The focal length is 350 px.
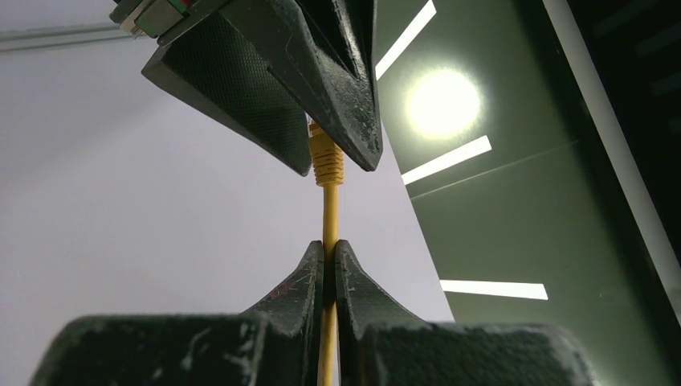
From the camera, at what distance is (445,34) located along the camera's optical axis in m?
1.888

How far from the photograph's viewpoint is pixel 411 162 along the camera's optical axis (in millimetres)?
1743

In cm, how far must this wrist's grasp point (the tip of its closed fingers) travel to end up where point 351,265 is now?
4.0

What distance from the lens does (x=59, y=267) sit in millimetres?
661

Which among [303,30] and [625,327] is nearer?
[303,30]

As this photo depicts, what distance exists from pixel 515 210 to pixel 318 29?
196.6 centimetres

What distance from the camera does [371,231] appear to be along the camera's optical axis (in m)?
0.852

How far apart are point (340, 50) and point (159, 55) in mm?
66

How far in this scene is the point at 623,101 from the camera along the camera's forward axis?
2.023 meters

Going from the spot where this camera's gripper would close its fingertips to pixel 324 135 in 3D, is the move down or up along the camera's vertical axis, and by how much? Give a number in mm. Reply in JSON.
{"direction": "up", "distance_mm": 46}

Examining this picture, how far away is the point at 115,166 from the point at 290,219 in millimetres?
386

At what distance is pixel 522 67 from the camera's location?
6.636ft

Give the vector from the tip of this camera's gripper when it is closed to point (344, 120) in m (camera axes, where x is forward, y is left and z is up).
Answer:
(-0.026, -0.005, 0.047)

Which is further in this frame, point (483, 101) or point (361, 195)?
point (483, 101)

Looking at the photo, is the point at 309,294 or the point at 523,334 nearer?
the point at 523,334

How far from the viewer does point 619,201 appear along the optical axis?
82.27 inches

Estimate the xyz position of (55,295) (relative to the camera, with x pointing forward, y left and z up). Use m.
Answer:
(0.651, 0.541, -0.190)

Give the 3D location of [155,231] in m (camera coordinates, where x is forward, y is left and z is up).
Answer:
(0.723, 0.388, -0.075)

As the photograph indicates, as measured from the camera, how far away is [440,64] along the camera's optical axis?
1847mm

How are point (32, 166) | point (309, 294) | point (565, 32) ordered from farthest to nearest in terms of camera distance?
1. point (565, 32)
2. point (32, 166)
3. point (309, 294)

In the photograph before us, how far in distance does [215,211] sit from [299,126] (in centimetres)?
65.9

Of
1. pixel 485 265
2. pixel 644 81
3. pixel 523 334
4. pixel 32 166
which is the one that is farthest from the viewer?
pixel 644 81

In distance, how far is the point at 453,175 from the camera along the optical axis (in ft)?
5.800

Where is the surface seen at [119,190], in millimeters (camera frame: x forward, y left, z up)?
(717, 461, 9)

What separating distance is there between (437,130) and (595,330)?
1389 mm

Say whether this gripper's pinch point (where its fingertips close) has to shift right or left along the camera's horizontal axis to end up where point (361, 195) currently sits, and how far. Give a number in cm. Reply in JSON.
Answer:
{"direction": "right", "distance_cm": 5.6}

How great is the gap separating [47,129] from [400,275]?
82.9 cm
